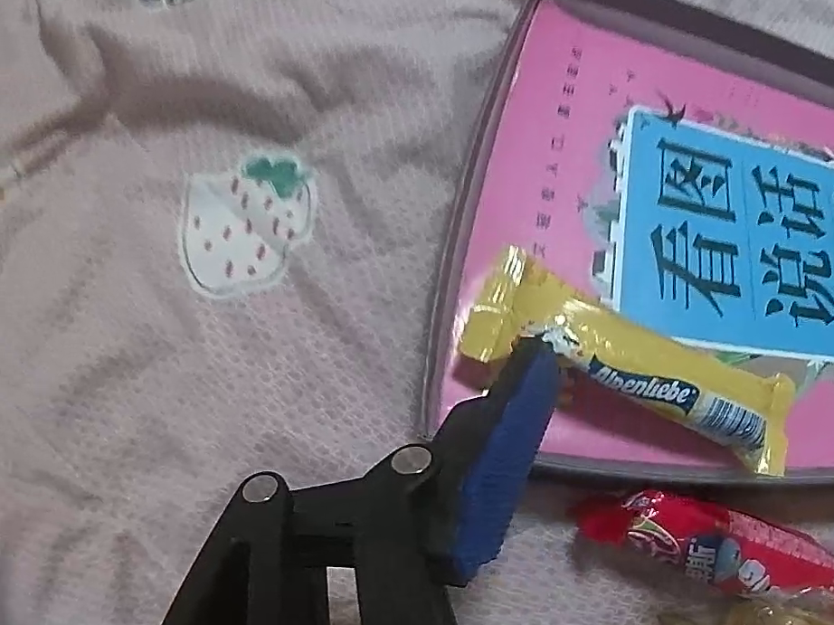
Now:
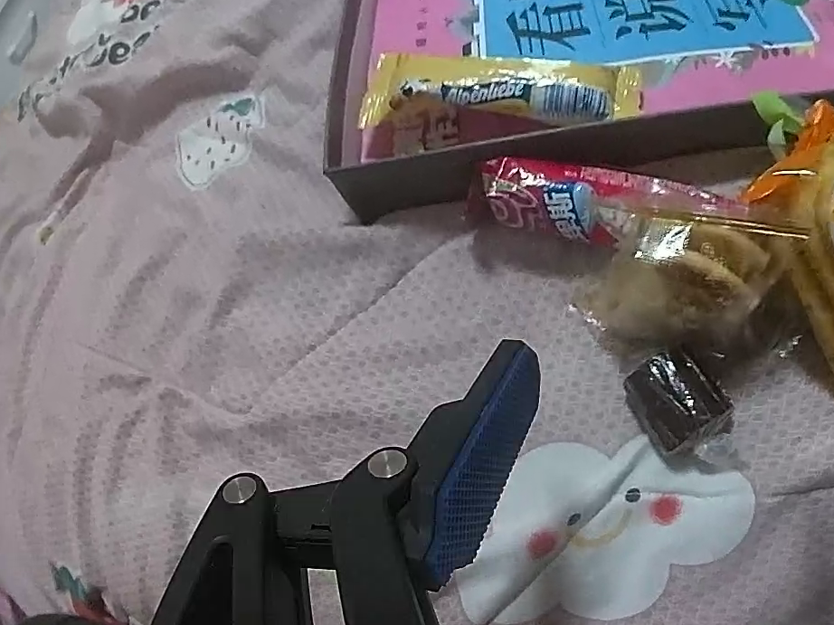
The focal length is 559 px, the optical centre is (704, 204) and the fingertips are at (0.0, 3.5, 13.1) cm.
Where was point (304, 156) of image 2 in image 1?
[361, 333]
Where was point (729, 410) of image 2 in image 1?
out of view
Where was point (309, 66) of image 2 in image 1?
[390, 183]
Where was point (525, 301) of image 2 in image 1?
[614, 612]
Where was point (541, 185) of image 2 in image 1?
[689, 539]
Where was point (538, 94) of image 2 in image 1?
[701, 409]
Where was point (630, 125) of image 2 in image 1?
[791, 487]
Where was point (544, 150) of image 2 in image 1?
[697, 489]
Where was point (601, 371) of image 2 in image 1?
out of view
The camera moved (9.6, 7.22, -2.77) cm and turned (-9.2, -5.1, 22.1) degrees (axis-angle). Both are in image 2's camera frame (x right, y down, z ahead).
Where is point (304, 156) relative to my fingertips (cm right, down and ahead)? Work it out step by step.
Same point in image 1: (361, 333)
Lens distortion: too large to triangulate
Estimated depth ≈ 19.8 cm
Right of the camera ≈ -17.5 cm
Down from the camera ≈ -2.1 cm
From the fingertips = (right, down, depth) - fingertips = (-17.5, -2.1, 19.8) - (0.0, 3.5, 13.1) = (-17.5, -5.6, 6.7) cm
Between the fingers? no
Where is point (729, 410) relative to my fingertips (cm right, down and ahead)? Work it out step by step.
Same point in image 1: out of view, so can't triangulate
Estimated depth ≈ 16.8 cm
Right of the camera ≈ 0.8 cm
Down from the camera ≈ 6.5 cm
From the fingertips = (right, down, depth) - fingertips = (0.8, 6.5, 16.8) - (0.0, 3.5, 13.1) = (0.8, 3.0, 3.7) cm
Between the fingers? no
